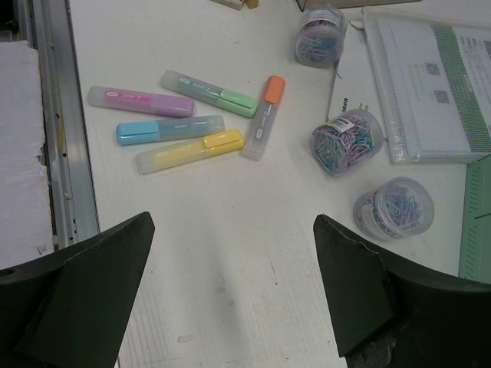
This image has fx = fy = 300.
Query: length the pink highlighter located at (174, 106) please
Result: 11.9 centimetres.
Query: Along whichever side is longest, how long is the blue highlighter located at (157, 130)?
Result: 11.8 centimetres.
Query: Am I right that the orange-capped marker located at (255, 147) is wider than 4 centimetres? Write 1 for yes and 0 for no.
Result: 0
Query: How far does the camera sit from the blue highlighter located at (157, 130)?
Result: 32.5 centimetres.
Query: What's the grasp width for the blue highlighter located at (157, 130)?
Result: 2.3 centimetres.
Query: Can you estimate how wide the pink highlighter located at (174, 106) actually is?
Result: 2.1 centimetres.
